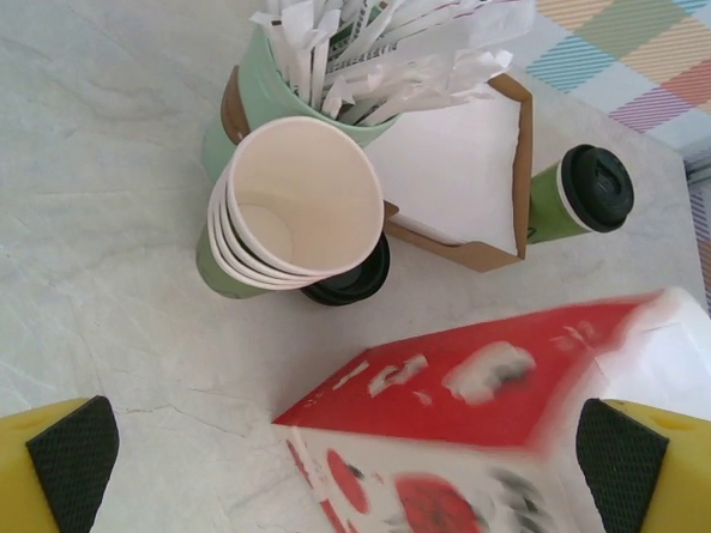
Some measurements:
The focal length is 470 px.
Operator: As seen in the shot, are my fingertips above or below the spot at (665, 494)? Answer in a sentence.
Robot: In the shot, the fingertips are above the spot at (665, 494).
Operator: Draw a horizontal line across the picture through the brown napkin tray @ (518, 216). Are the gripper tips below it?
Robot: Yes.
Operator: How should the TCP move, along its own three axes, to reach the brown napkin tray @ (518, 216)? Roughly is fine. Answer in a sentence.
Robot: You'd move 18cm to the right, 11cm down and 38cm forward.
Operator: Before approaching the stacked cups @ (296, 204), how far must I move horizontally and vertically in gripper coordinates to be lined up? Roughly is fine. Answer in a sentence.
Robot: To line the gripper up with the stacked cups @ (296, 204) in its own frame, it should move 3cm to the left and 4cm down.
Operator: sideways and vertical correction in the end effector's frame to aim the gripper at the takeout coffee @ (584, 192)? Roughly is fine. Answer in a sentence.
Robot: Aligning the claw with the takeout coffee @ (584, 192) in the tool frame takes 22cm to the right and 7cm down.
